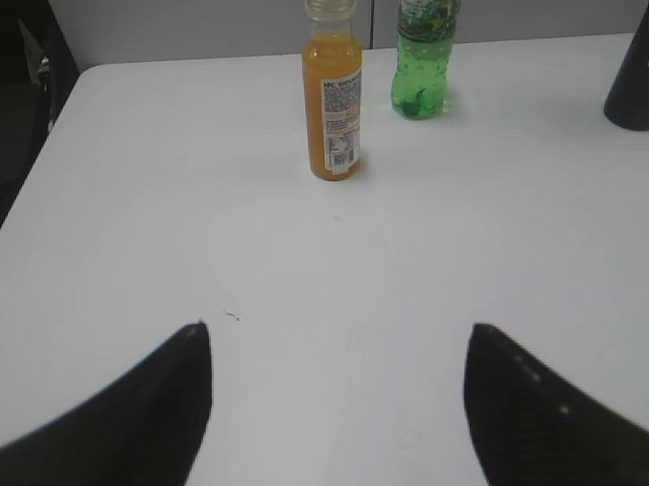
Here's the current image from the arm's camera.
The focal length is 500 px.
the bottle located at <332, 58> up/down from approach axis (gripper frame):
up 6.0 centimeters
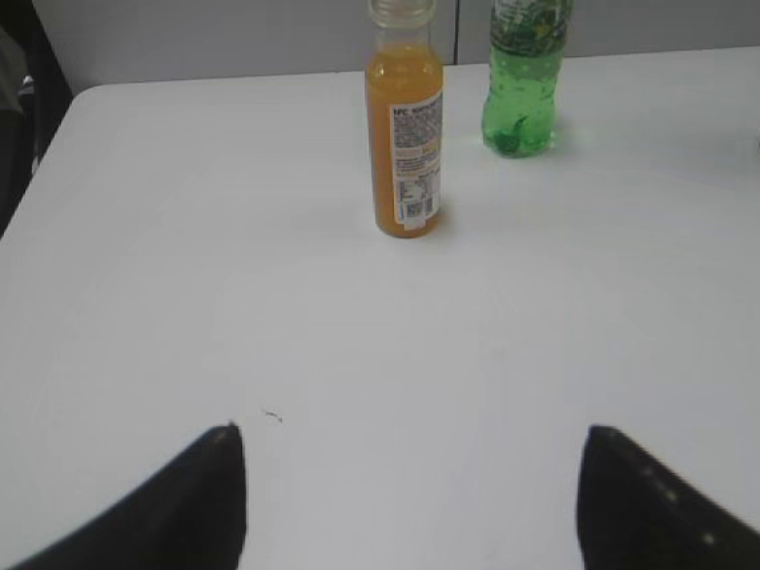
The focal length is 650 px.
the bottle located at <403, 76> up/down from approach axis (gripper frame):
up 6.0 centimeters
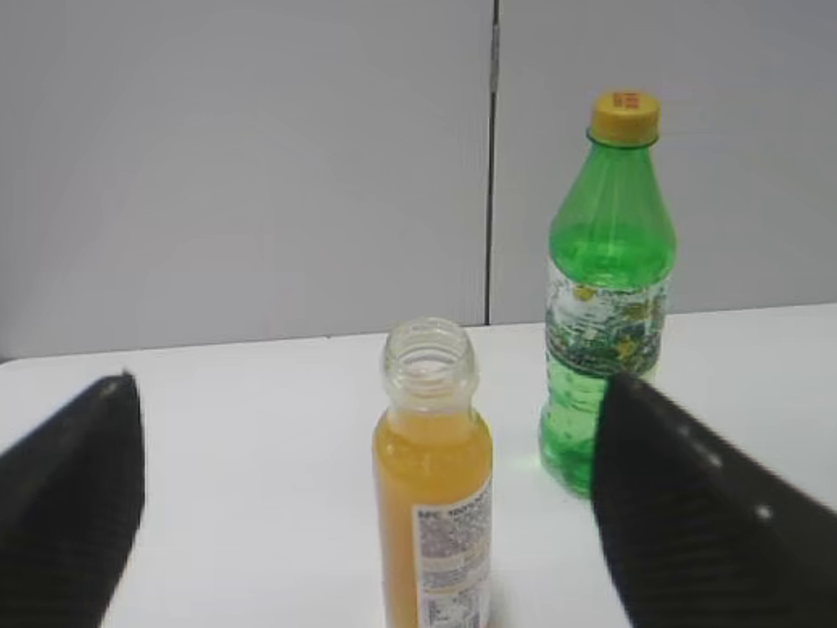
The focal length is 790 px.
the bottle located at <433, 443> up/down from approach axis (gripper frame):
down 12.8 centimeters
